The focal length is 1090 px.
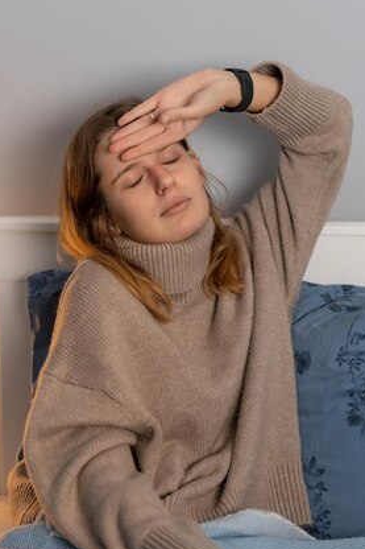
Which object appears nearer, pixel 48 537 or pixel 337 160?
pixel 48 537

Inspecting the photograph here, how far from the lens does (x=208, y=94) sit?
147 cm

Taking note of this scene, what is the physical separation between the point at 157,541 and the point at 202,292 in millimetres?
413

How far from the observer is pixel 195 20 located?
1.69m

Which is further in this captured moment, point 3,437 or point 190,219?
point 3,437

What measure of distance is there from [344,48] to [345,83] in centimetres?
5

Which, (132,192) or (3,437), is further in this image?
(3,437)

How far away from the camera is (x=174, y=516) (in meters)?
1.22

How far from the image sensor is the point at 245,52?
1691mm

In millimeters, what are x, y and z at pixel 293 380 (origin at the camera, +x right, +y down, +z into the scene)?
(151, 144, 1482)

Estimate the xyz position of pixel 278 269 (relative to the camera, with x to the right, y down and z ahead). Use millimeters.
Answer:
(136, -6, 1544)

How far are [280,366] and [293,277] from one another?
138mm

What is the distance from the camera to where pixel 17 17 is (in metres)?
1.72

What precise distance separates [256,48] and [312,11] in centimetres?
10

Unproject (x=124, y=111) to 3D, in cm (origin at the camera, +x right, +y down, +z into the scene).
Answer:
(-8, -23, 152)

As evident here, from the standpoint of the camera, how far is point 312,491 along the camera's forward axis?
4.78ft

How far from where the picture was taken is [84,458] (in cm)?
130

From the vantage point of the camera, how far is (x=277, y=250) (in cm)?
155

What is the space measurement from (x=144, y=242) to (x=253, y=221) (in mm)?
206

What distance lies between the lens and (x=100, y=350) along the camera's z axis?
136 cm

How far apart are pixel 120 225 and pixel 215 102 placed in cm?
21
